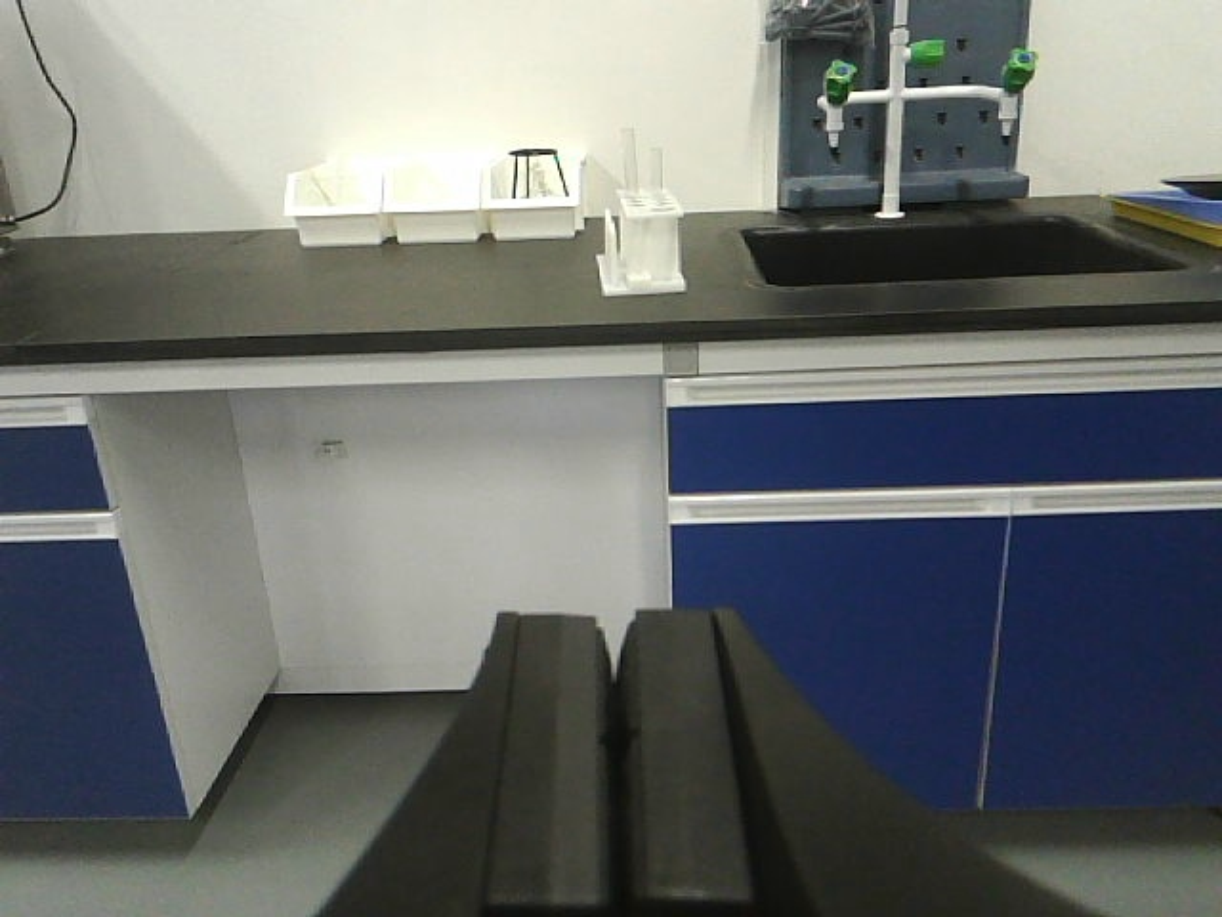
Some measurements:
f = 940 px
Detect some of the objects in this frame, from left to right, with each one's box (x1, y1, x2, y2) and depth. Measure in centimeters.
- blue cabinet: [0, 541, 187, 820]; 123.5 cm
- white plastic bin: [284, 164, 390, 246]; 156.4 cm
- white plastic bin: [384, 155, 487, 243]; 167.8 cm
- white plastic bin: [483, 151, 584, 241]; 148.7 cm
- white test tube rack: [598, 128, 685, 296]; 111.7 cm
- blue cabinet: [672, 518, 1006, 808]; 113.2 cm
- black sink: [743, 216, 1184, 287]; 147.3 cm
- blue pegboard drying rack: [779, 0, 1031, 210]; 162.1 cm
- white lab faucet: [817, 0, 1037, 218]; 127.4 cm
- blue cabinet: [985, 510, 1222, 808]; 114.0 cm
- yellow tray: [1109, 197, 1222, 248]; 122.5 cm
- blue book: [1111, 189, 1222, 227]; 126.3 cm

